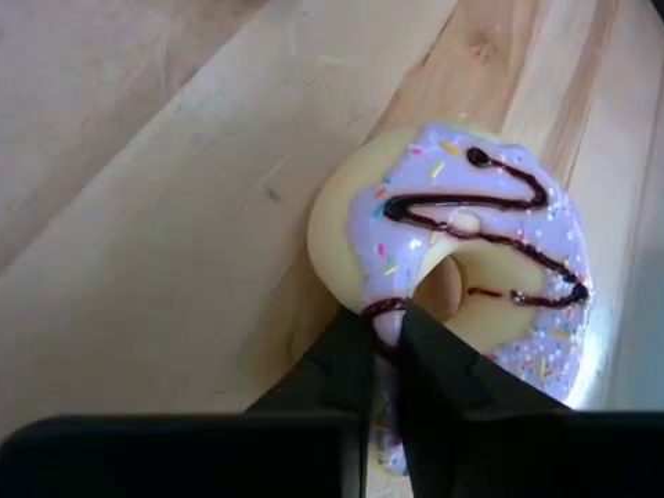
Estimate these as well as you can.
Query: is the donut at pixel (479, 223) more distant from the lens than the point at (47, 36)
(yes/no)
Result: yes
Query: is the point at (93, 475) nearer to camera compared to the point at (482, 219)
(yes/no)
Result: yes
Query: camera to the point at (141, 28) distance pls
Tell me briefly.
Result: I'd estimate 9.6 cm.
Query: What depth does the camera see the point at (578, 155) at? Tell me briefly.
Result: The depth is 18.9 cm.
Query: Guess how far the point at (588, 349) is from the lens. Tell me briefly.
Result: Around 16.8 cm.
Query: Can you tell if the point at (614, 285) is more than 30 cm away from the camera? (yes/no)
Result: no
